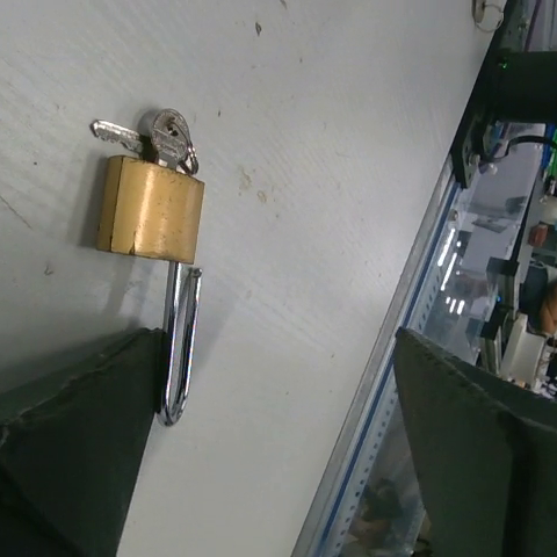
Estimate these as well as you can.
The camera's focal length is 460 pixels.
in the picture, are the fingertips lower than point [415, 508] no
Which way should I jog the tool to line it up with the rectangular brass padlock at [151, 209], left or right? left
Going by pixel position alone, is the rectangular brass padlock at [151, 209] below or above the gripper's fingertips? above
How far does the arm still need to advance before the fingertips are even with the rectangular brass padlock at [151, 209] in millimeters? 12
